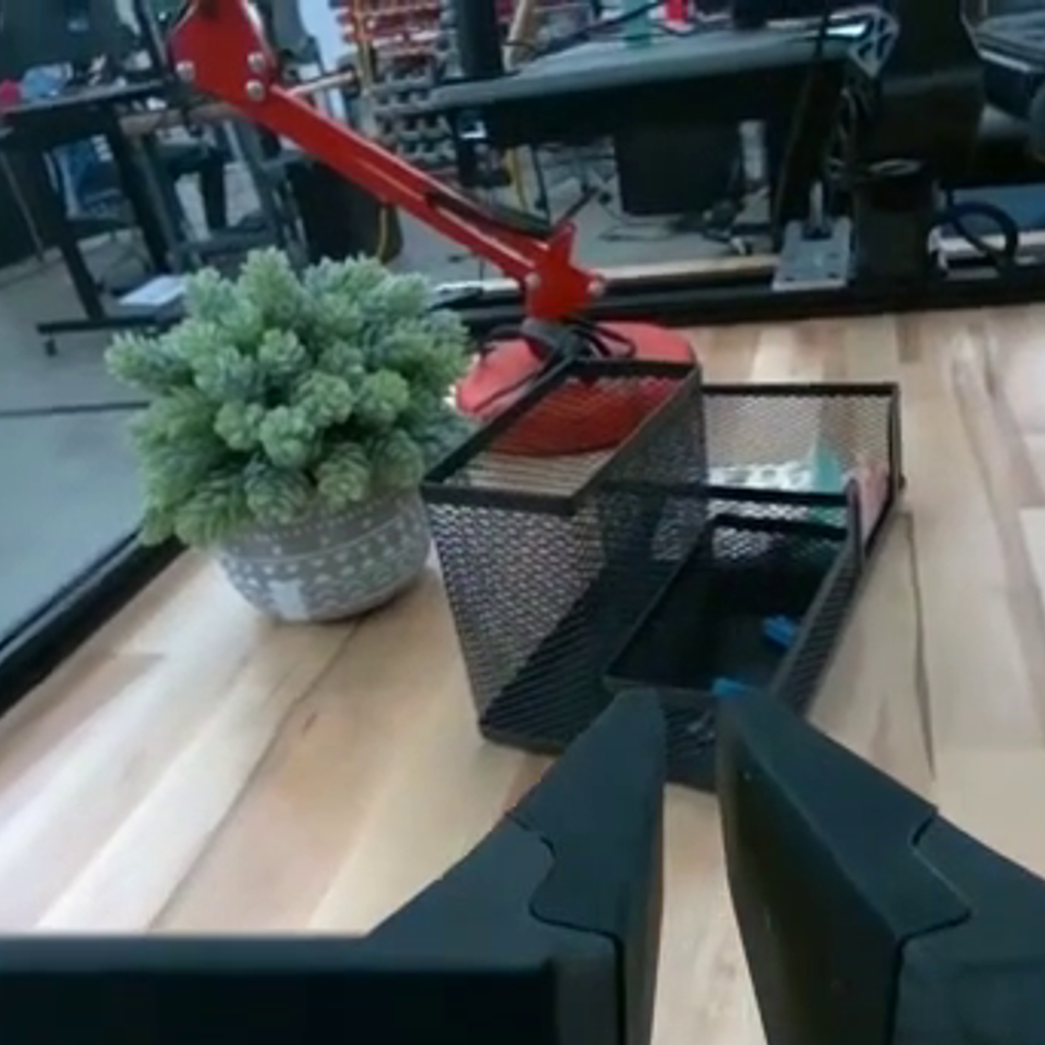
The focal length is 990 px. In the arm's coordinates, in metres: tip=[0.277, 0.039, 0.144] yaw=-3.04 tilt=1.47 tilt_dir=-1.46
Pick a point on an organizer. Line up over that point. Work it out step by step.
Organizer: at (627, 551)
Spot straight below the gripper: below the image
Offset right in the image: about -0.009 m
Offset up in the image: about 0.208 m
Image right, in the arm's axes = (cos(yaw), sin(yaw)) = (cos(-3.04), sin(-3.04)) = (-0.995, -0.101)
Image up, in the arm's axes = (-sin(yaw), cos(yaw)) = (0.101, -0.995)
Move = offset right * image right + offset up * image up = -0.009 * (-0.995, -0.101) + 0.208 * (0.101, -0.995) = (0.030, -0.206) m
New position = tip + move = (0.277, 0.039) + (0.030, -0.206) = (0.307, -0.167) m
Length of the move = sqrt(0.030^2 + (-0.206)^2) = 0.208 m
Lined up to begin with (within 0.02 m)? 0.208 >= 0.02, so no
